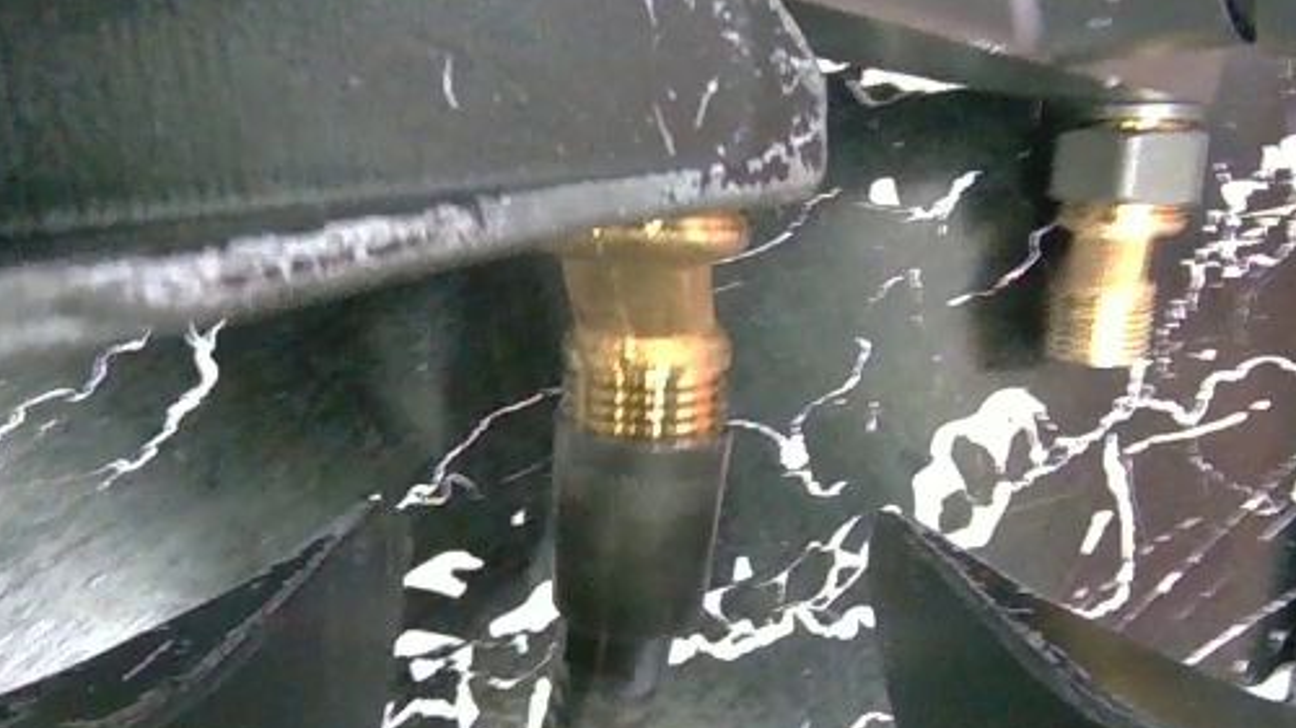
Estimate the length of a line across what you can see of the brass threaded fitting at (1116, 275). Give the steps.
True span ≈ 3.4 cm
Opposite edges: (1106, 366), (1124, 203)
Apparent span = √((1124 - 1106)² + (366 - 203)²) = 164 px
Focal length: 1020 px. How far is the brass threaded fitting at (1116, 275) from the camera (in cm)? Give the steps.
Depth = focal length · true span / apparent span = 1020 · 3.4 / 164 = 21.1 cm
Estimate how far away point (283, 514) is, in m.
0.175
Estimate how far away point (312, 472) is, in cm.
17.7
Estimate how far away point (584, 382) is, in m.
0.115
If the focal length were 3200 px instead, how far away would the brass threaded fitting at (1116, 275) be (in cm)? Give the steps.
Depth = focal length · true span / apparent span = 3200 · 3.4 / 164 = 66.3 cm
